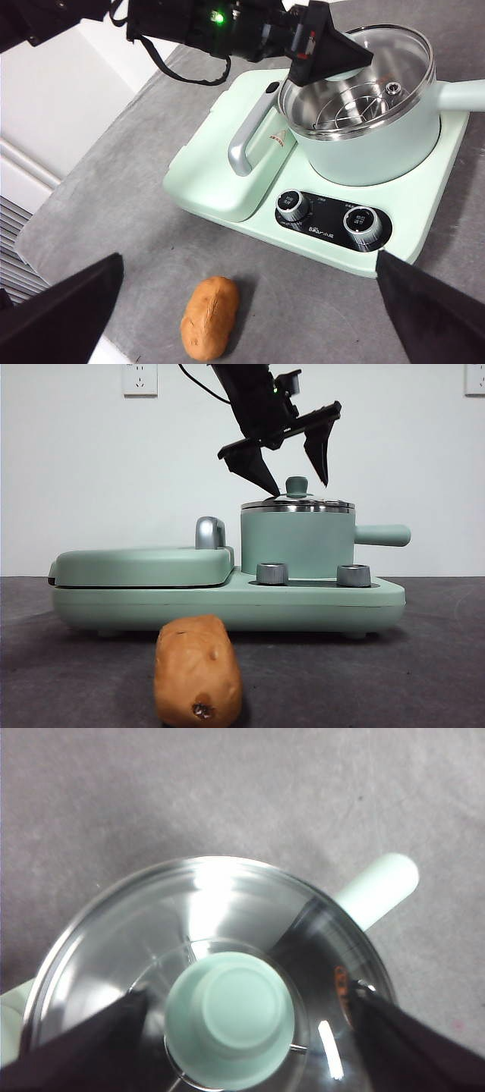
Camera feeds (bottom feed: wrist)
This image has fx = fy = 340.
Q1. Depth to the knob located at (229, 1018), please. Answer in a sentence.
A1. Relative to the camera, the knob located at (229, 1018) sits at a depth of 0.107 meters.

